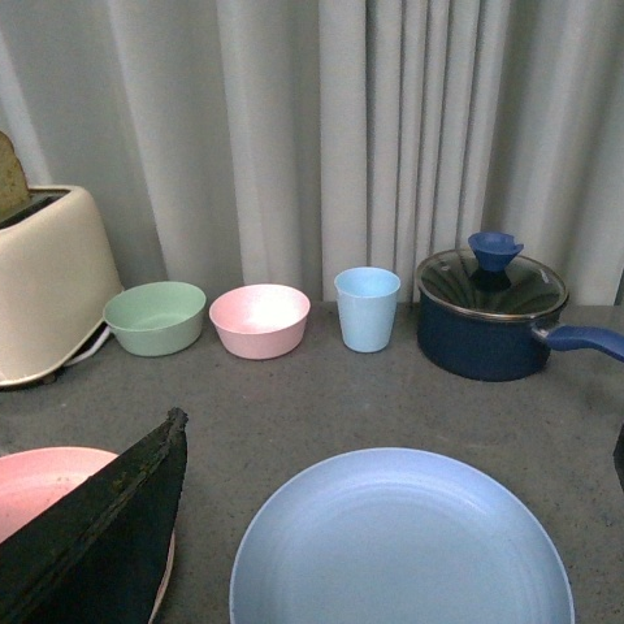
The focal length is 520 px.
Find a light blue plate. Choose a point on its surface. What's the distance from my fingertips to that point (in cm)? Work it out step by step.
Where the fingertips would meet: at (396, 434), depth: about 10.0 cm
Light blue plate: at (399, 536), depth: about 39.2 cm
Ahead = object depth - fingertip depth = 39.2 - 10.0 = 29.2 cm
Right of the fingertips: about 2.6 cm
Down from the fingertips: about 14.3 cm
Total distance = sqrt(ahead^2 + right^2 + down^2) = sqrt(29.2^2 + 2.6^2 + 14.3^2) = 32.6 cm
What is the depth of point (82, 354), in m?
0.588
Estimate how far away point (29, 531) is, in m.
0.068
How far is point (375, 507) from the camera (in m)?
0.412
